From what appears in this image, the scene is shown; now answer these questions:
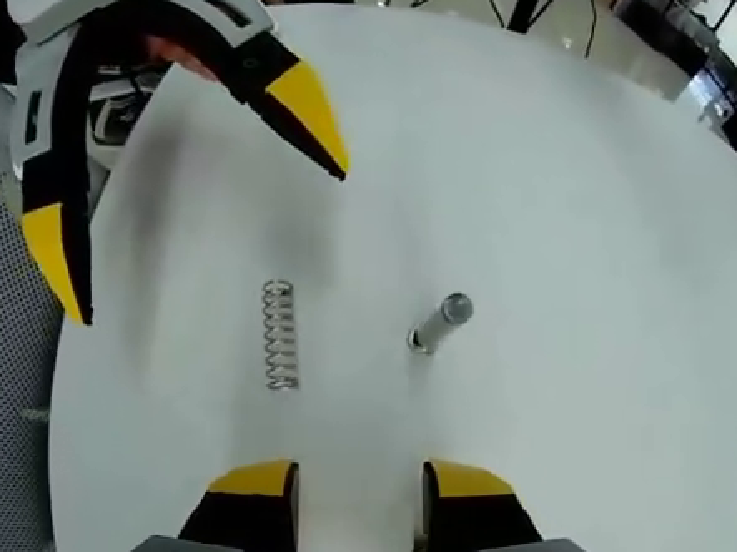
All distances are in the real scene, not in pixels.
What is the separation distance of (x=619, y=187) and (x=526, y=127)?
0.313ft

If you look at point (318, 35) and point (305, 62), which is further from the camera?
point (318, 35)

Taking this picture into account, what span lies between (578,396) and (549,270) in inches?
3.05

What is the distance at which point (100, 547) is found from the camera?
10.8 cm

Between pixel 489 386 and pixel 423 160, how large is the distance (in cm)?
14.4

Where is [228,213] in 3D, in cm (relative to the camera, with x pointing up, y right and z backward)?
(3.8, -8.1, -19.4)

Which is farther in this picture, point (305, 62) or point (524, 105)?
point (524, 105)

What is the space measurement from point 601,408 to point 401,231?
160 mm

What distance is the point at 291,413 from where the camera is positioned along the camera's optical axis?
0.15m

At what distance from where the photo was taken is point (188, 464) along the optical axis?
138 millimetres

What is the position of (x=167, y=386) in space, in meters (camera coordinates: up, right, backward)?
(-0.055, -0.103, -0.152)

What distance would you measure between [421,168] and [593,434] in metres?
0.19

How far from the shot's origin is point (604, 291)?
0.20 m

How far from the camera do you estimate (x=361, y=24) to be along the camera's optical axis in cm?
29.4

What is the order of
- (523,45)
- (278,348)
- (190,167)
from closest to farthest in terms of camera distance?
(278,348)
(190,167)
(523,45)

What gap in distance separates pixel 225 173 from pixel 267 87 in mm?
104

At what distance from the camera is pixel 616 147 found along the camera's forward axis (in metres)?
0.26

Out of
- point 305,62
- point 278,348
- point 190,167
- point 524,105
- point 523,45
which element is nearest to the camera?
point 305,62

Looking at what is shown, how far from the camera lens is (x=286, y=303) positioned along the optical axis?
17.4cm

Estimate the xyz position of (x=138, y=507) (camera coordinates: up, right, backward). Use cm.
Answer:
(-11.8, -11.9, -12.4)

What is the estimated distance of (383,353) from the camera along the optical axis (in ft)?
0.56

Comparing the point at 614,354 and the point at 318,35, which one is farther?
the point at 318,35

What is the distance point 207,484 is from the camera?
13.6 centimetres
